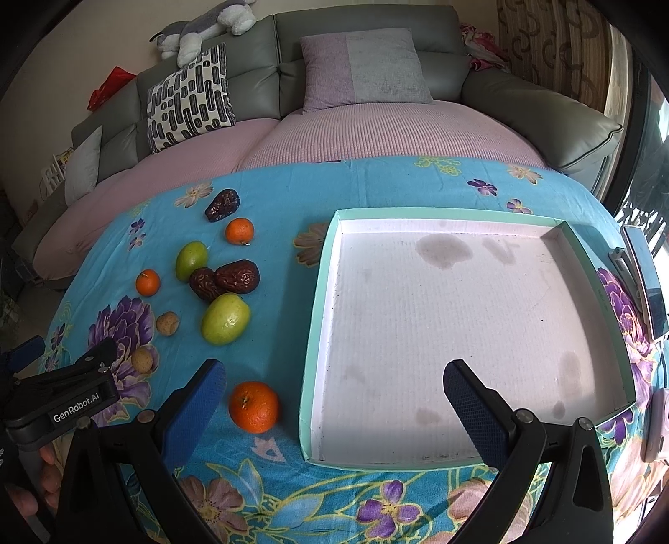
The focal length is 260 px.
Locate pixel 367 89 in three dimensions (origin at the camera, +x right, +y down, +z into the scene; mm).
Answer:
(103, -588, 589)

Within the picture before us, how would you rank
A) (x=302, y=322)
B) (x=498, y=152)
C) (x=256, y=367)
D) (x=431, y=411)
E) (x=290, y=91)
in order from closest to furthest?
(x=431, y=411) → (x=256, y=367) → (x=302, y=322) → (x=498, y=152) → (x=290, y=91)

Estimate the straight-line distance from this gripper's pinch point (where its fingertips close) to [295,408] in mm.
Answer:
77

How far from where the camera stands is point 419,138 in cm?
43.6

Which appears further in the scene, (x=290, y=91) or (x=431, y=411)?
(x=290, y=91)

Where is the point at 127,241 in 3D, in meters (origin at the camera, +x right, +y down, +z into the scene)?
(-0.383, -0.086, 0.358)

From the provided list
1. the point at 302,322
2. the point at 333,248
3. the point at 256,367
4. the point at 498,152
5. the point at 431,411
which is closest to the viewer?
the point at 431,411

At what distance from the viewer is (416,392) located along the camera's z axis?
0.17 m

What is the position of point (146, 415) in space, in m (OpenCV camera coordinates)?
(-0.061, 0.042, 0.060)

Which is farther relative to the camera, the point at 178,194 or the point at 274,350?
the point at 178,194

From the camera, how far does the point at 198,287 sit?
23.2 cm

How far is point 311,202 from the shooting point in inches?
13.01

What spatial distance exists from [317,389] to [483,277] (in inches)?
7.19

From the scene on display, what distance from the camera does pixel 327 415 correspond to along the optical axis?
16.9cm

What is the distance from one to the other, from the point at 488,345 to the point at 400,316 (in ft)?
0.26

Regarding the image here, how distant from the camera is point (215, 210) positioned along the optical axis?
1.080ft

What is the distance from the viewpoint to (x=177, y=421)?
0.203 feet

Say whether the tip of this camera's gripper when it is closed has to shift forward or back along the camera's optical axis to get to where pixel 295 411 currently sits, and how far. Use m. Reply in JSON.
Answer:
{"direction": "forward", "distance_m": 0.045}

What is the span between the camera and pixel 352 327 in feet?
0.69

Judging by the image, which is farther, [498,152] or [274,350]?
[498,152]

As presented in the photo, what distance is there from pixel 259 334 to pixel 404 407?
5.37 inches

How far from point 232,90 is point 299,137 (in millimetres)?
578

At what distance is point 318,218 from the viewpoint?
0.31 meters

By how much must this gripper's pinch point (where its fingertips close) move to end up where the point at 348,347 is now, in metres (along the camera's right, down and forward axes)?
(0.011, 0.010, 0.070)

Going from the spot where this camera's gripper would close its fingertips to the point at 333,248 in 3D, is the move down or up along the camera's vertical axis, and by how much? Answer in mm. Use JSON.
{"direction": "up", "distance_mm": 74}

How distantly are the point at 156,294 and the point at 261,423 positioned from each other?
0.744 feet

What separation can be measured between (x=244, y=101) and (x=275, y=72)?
18.3 centimetres
